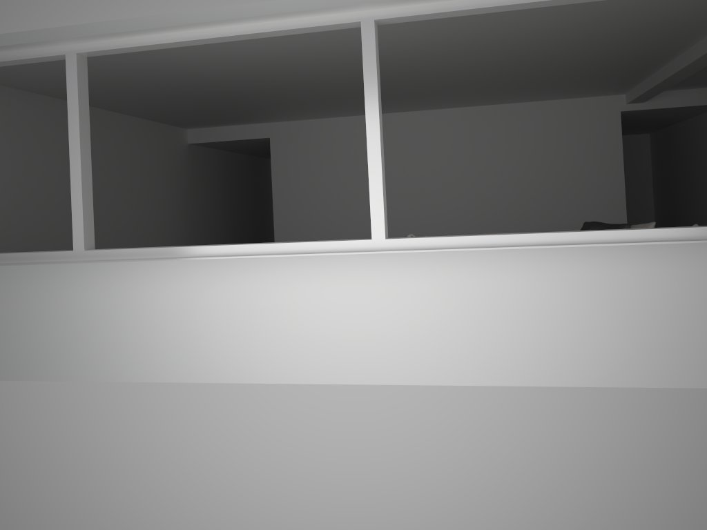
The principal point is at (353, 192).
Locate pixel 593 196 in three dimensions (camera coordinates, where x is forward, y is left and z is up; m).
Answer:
(8.64, -3.41, -0.06)

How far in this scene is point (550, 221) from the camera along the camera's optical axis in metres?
8.75

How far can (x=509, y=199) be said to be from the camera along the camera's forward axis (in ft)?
29.1

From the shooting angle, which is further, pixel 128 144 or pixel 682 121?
pixel 682 121

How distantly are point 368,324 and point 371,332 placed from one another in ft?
0.17

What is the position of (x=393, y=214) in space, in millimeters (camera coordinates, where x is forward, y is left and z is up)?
(9215, -612, -347)

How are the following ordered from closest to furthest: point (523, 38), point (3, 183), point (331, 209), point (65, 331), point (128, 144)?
point (65, 331) → point (523, 38) → point (3, 183) → point (128, 144) → point (331, 209)

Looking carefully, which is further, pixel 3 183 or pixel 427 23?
pixel 3 183

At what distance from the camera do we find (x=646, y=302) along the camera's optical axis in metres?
3.51

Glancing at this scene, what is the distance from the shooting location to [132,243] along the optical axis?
817 cm

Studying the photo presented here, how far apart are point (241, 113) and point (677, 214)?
777 centimetres

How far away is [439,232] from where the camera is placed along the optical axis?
9.07m

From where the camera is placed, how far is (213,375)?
13.3ft

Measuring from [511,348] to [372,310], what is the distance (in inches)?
34.2

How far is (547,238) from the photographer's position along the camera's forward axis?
10.9 feet

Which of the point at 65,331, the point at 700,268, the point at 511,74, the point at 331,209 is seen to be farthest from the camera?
the point at 331,209

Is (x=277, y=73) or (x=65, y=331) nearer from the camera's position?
(x=65, y=331)

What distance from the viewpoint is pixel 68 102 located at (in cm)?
393

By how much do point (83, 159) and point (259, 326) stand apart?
5.16 ft

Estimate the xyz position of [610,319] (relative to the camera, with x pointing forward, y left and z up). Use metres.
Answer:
(3.54, -1.50, -0.75)

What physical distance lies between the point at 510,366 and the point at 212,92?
4728 mm

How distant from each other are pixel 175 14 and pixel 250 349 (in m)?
2.30

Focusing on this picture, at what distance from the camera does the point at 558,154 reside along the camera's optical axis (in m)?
8.74
